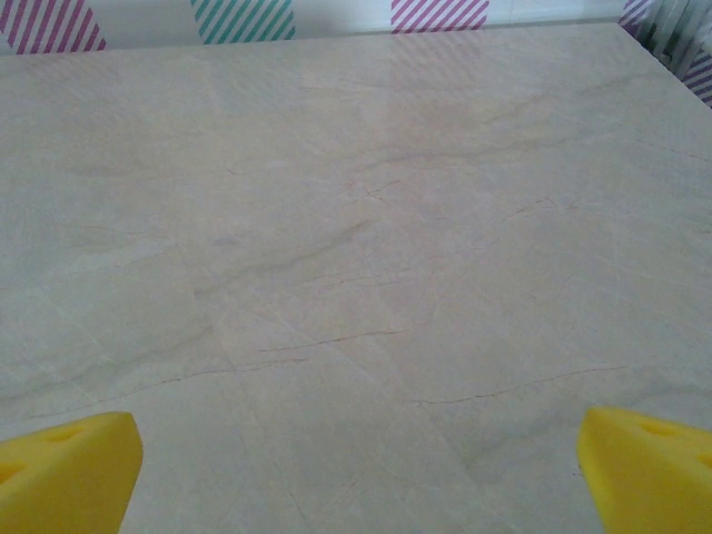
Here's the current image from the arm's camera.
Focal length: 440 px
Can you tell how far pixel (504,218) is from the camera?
0.236 m
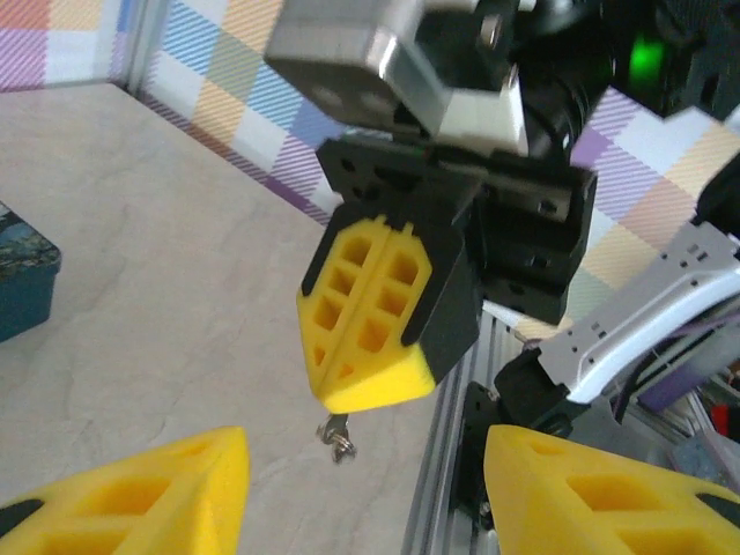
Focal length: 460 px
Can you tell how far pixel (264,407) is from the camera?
0.449 m
